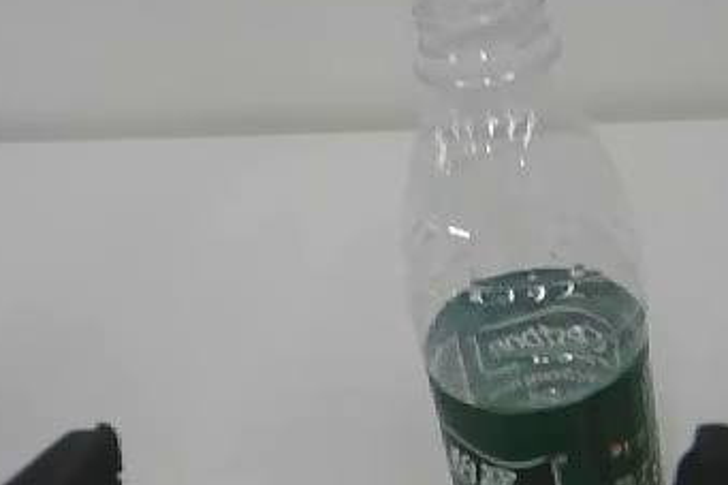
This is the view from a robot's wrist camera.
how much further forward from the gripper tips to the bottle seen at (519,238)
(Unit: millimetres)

124 millimetres

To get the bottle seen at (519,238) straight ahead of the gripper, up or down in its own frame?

down

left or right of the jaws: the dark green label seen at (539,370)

right

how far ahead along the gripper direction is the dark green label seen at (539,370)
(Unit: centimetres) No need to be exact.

12 centimetres

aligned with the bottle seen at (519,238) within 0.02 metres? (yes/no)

no

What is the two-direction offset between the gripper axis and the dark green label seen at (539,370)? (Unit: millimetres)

38 millimetres to the right, then 59 millimetres down

